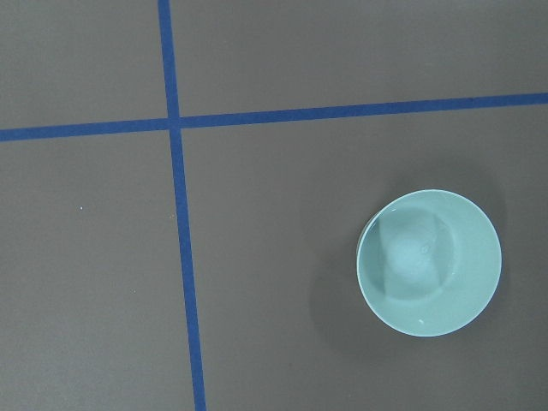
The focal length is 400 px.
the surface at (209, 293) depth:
14.3in
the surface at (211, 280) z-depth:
14.3in
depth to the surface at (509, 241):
14.8in
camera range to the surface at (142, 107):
13.7in
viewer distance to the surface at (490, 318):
14.9in
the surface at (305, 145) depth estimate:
14.1in
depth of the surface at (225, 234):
14.2in
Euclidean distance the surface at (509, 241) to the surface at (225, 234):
10.6in
